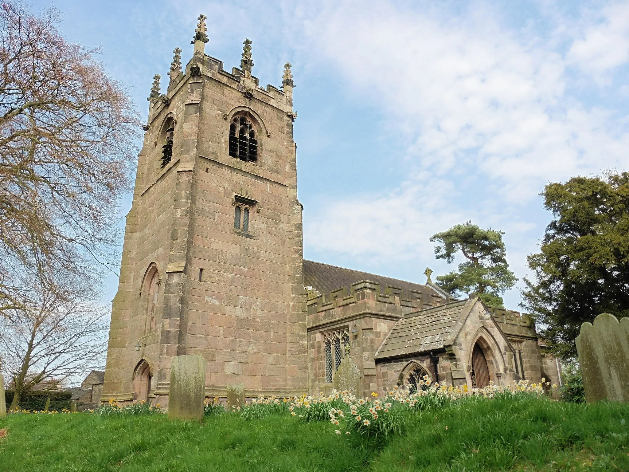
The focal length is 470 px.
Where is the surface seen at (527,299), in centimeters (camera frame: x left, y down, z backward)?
(-1035, 307, -2266)

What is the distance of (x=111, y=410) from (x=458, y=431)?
8264mm

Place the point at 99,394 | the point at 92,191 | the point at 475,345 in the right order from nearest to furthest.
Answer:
the point at 92,191 < the point at 475,345 < the point at 99,394

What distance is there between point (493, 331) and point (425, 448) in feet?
33.9

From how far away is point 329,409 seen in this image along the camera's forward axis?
755 centimetres

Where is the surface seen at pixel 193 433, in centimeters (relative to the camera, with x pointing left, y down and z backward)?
(200, 324, -765)

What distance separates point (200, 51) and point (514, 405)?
56.9 ft

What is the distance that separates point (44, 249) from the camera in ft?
24.5

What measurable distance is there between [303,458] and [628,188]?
66.5 feet

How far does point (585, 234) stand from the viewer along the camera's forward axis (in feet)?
69.5

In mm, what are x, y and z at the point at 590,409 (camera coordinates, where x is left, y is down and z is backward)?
(-3208, 2010, -5406)

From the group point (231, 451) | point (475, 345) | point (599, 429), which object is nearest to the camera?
point (599, 429)

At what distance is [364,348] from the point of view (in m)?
15.4

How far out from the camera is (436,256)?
3800 centimetres

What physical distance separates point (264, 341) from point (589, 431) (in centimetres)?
1256

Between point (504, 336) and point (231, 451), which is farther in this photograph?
point (504, 336)

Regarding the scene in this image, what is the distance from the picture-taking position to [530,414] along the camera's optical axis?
5.52 m

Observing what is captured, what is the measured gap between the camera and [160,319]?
14.9 m

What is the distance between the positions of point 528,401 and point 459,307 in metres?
9.05

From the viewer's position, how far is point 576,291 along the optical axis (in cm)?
2077

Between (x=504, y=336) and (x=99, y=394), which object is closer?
(x=504, y=336)

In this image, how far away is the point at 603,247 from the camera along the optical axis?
1914 centimetres

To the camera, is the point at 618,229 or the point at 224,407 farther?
the point at 618,229
